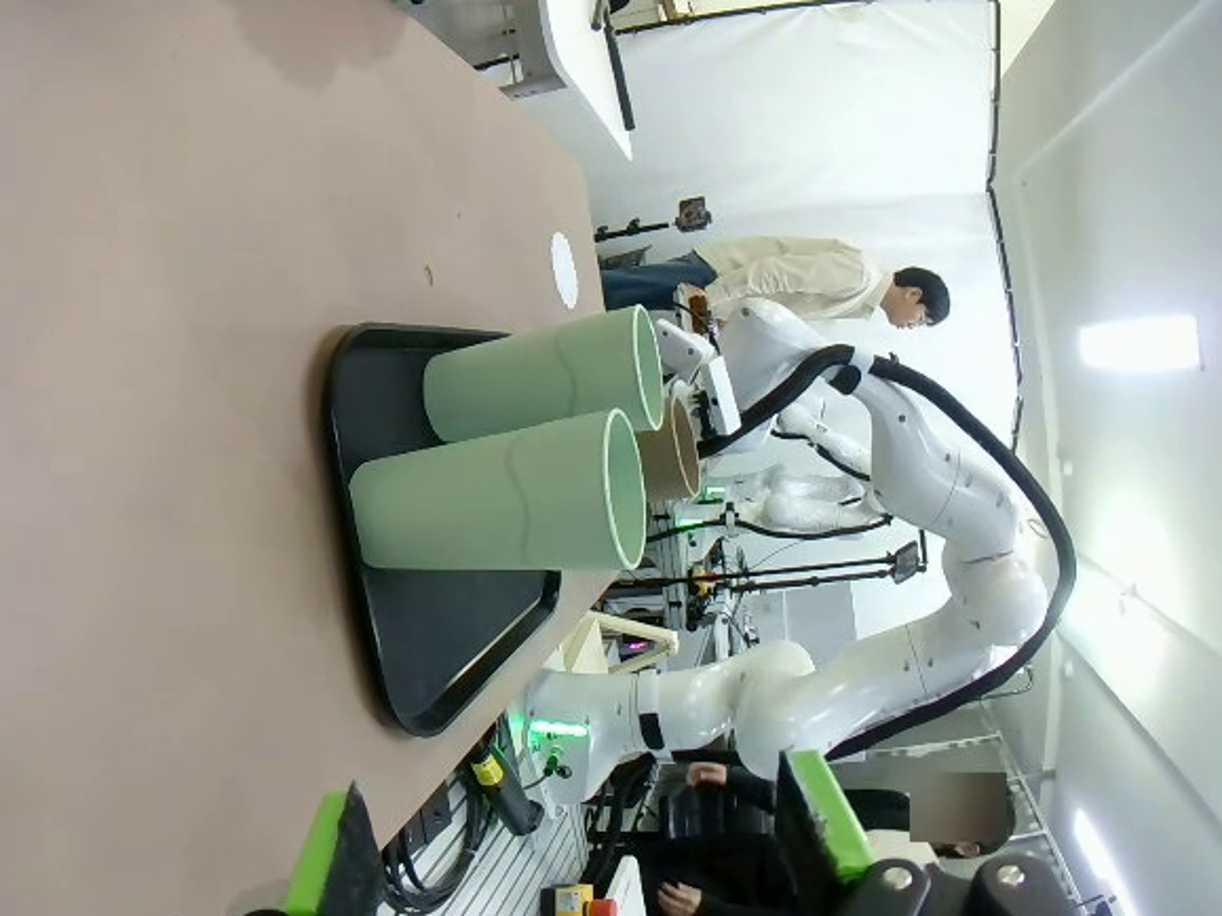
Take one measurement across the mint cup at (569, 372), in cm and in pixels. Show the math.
Real span: about 15.8 cm
Edge pixels: (425, 381), (659, 367)
Span in the image = sqrt((659 - 425)^2 + (381 - 367)^2) = 234 px
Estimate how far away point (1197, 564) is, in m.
2.39
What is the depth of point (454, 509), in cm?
38.7
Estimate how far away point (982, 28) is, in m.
2.70
